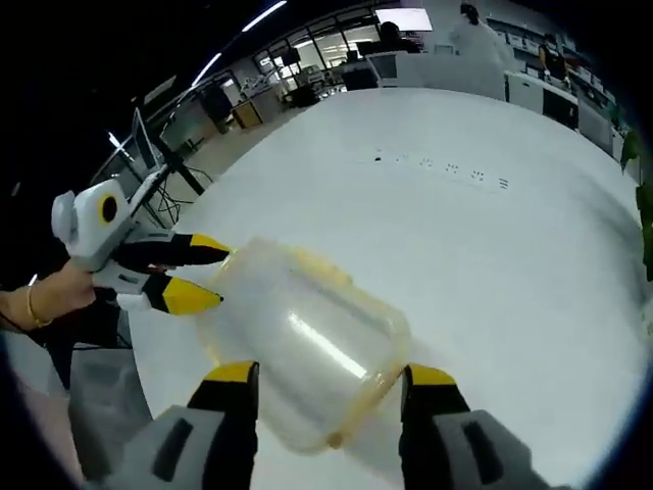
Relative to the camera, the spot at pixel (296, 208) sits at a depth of 12.6 in.
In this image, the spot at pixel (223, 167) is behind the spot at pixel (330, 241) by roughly 96.2 in.
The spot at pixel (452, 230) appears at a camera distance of 8.3 in.
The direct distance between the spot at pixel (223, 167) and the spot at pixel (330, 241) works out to 126.1 in.
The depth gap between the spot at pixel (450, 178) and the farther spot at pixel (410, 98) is 9.8 in.
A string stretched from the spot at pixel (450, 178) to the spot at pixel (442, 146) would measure 4.0 in.
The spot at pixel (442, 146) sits 11.9 in from the camera.
